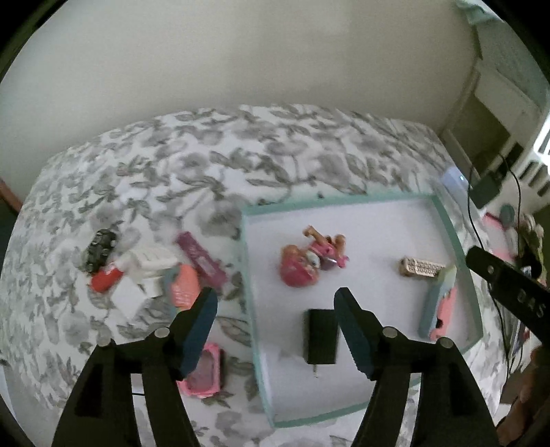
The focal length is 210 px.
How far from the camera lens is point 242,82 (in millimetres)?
379

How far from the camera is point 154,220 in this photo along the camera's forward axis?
0.26 m

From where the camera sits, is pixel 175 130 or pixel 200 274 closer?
pixel 200 274

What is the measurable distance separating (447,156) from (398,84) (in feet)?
0.69

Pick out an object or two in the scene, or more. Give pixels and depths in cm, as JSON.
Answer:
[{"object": "pink case", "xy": [205, 373], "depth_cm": 17.8}, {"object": "black toy car", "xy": [99, 246], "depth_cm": 21.9}, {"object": "magenta stick", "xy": [203, 263], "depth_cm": 22.6}, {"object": "teal-rimmed white tray", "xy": [246, 275], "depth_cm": 20.7}, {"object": "pink toy puppy", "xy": [311, 261], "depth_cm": 19.9}, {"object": "gold patterned bar", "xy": [421, 266], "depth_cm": 21.3}]

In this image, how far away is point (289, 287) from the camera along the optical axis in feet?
0.72

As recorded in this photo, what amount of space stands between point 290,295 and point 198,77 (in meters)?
0.48

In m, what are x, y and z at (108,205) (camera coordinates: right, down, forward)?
(-0.274, -0.050, 0.268)

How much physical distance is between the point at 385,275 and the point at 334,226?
0.09 m

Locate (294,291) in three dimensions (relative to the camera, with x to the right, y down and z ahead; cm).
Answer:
(2.1, 5.9, 21.9)

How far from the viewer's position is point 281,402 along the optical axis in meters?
0.17

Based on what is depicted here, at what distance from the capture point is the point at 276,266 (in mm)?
231

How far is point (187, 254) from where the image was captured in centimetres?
23.2

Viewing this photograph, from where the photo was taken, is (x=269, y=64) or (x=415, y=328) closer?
(x=415, y=328)

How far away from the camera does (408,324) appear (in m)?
0.20

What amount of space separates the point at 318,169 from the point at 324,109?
7.73 inches

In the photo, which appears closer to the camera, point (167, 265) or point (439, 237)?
point (167, 265)

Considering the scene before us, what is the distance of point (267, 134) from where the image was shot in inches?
13.32
